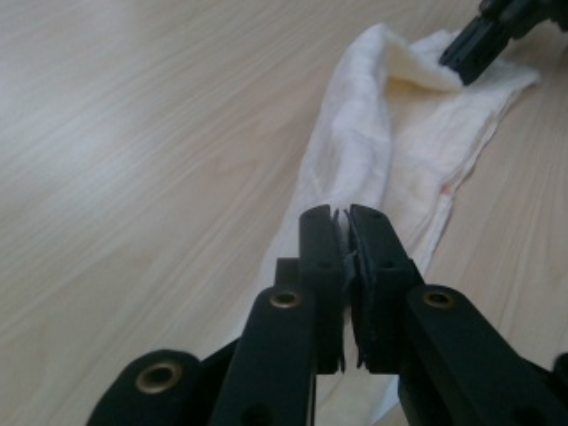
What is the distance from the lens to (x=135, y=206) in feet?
0.715

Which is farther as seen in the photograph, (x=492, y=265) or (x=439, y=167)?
(x=439, y=167)

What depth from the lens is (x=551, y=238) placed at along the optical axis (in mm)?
188

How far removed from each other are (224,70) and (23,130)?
14.3 cm

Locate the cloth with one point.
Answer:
[389,134]

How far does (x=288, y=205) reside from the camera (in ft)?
0.695

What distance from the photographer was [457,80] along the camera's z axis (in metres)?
0.252

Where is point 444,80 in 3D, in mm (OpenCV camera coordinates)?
(107, -88, 251)

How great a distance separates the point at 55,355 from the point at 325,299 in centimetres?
14.8

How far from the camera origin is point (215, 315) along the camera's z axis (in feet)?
0.574

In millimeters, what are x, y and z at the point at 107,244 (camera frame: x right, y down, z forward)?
(-91, 16, 204)

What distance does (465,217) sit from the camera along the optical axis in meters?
0.199

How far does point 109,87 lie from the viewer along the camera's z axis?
291mm

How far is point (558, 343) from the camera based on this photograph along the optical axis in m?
0.157

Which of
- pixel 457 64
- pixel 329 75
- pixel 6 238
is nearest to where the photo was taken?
pixel 6 238

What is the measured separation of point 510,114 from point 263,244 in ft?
0.616

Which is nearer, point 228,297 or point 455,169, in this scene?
point 228,297

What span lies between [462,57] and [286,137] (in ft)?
0.424
